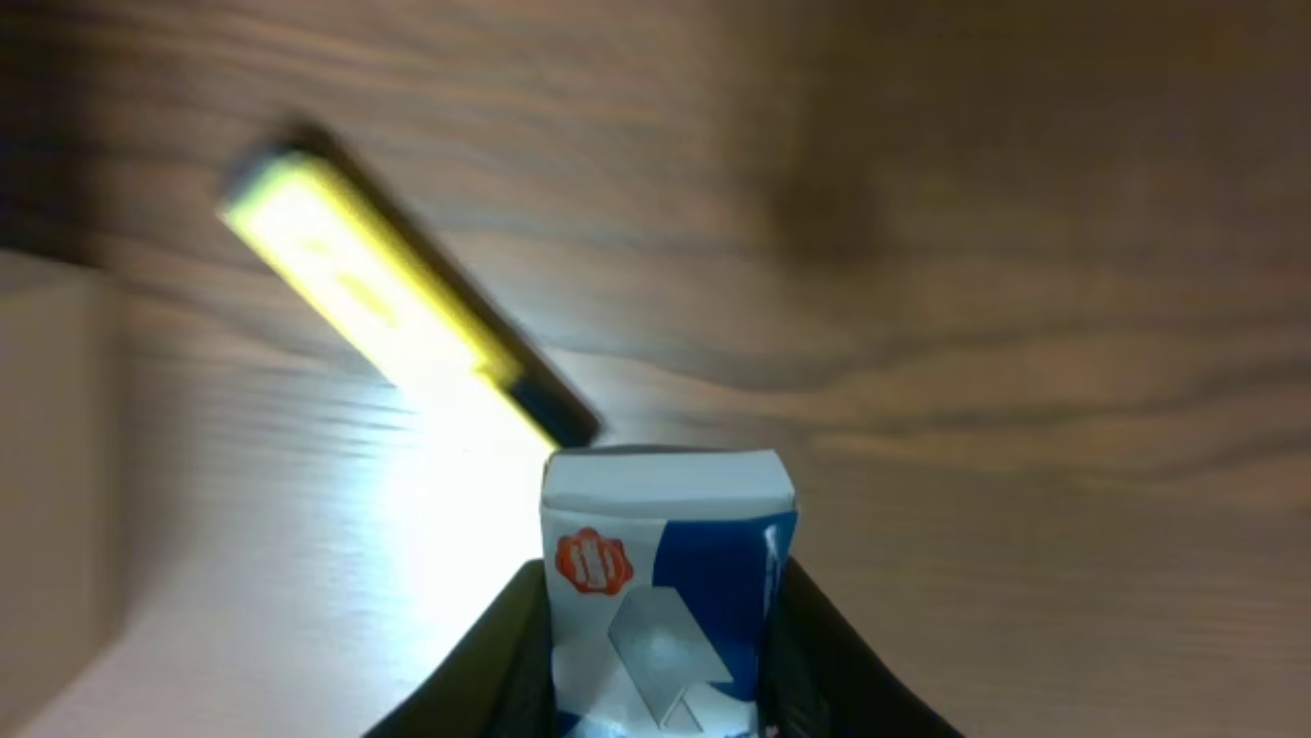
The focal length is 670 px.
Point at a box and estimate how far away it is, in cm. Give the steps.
Position in the image: (670, 521)
Endpoints: (547, 593), (777, 593)
Span in pixels = 777 - 547 = 230 px
Actual span ~ 2.7 cm
Distance = focal length * actual span / span in pixels = 670 * 2.7 / 230 = 7.9 cm
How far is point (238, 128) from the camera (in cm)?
17.0
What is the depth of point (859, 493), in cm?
19.5
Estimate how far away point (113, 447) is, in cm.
20.0
